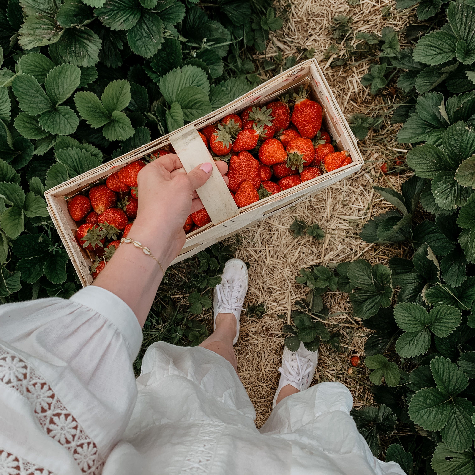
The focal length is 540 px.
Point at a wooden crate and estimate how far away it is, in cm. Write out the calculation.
Position in the image: (211, 197)
Edges: (59, 233), (344, 118)
Span in pixels = √((344 − 59)² + (233 − 118)²) = 307 px
True span ≈ 35.7 cm
Distance = focal length × true span / span in pixels = 540 × 35.7 / 307 = 62.8 cm
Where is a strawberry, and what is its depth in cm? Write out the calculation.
Position in the image: (307, 115)
Edges: (300, 87), (311, 138)
Span in pixels = √((311 − 300)² + (138 − 87)²) = 52 px
True span ≈ 6.3 cm
Distance = focal length × true span / span in pixels = 540 × 6.3 / 52 = 65.4 cm
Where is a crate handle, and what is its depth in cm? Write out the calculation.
Position in the image: (215, 181)
Edges: (180, 129), (228, 218)
Span in pixels = √((228 − 180)² + (218 − 129)²) = 101 px
True span ≈ 11.6 cm
Distance = focal length × true span / span in pixels = 540 × 11.6 / 101 = 62.0 cm
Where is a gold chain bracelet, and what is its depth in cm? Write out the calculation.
Position in the image: (143, 249)
Edges: (122, 237), (164, 271)
Span in pixels = √((164 − 122)² + (271 − 237)²) = 54 px
True span ≈ 5.0 cm
Distance = focal length × true span / span in pixels = 540 × 5.0 / 54 = 50.0 cm
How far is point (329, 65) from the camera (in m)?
0.812
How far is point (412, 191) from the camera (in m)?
0.726
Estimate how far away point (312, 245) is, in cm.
81.9
